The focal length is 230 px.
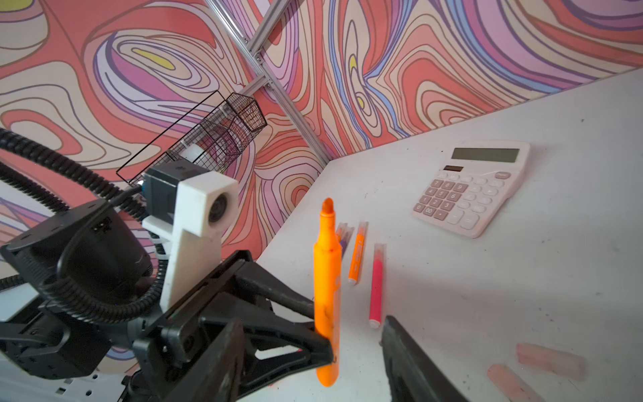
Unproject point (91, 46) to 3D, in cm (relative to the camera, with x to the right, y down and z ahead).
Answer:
(-54.2, -36.3, 56.3)

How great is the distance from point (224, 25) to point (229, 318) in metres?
0.885

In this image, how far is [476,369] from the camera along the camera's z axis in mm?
216

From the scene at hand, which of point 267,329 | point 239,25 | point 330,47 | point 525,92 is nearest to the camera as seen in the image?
point 267,329

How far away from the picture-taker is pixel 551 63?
15.53 inches

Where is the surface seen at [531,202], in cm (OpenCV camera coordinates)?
(28.6, 0.3, 28.8)

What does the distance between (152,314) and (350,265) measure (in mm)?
310

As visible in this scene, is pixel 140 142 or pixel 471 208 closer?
pixel 471 208

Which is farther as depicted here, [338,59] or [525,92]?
[338,59]

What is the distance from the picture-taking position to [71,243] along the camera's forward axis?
0.131 m

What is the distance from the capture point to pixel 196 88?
0.693m

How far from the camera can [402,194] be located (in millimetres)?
465

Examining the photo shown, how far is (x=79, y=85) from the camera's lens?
548mm

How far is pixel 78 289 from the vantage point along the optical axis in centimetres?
13.0

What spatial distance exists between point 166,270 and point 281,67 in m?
0.785

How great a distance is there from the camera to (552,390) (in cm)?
18.0

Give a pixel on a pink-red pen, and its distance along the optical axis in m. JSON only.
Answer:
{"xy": [377, 285], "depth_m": 0.341}

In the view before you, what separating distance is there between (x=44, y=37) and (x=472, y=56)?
945 mm
